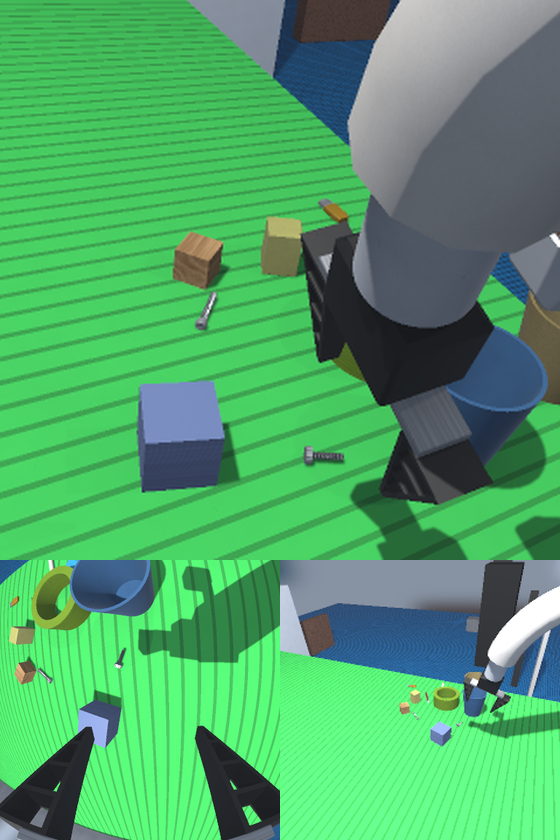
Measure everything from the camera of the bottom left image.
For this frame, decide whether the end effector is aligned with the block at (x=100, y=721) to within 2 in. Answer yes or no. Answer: No
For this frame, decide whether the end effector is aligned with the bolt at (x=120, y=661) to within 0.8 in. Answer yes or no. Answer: No
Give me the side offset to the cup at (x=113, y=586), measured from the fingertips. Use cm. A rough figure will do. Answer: Roughly 4 cm left.
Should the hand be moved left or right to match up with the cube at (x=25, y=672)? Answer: I'm going with left.
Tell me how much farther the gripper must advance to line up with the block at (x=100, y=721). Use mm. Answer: Close to 93 mm.
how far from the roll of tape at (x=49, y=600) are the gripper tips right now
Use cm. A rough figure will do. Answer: Looks like 28 cm.
